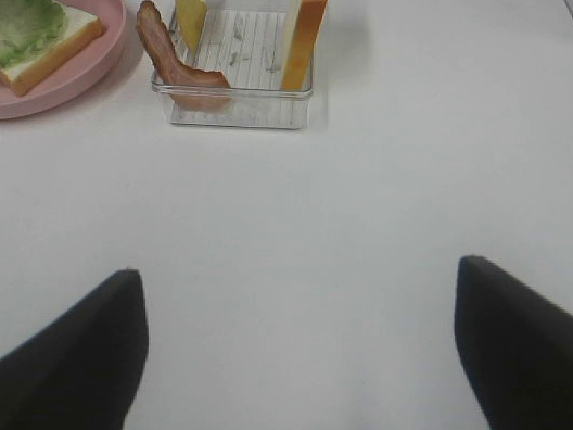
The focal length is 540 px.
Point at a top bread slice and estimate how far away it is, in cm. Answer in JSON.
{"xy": [84, 27], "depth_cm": 51.9}
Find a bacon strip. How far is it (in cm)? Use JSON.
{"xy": [154, 35], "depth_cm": 43.9}
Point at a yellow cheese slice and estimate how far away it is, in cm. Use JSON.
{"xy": [190, 8], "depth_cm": 53.2}
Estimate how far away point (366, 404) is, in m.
0.33
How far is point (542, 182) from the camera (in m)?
0.44
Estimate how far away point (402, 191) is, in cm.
43.5
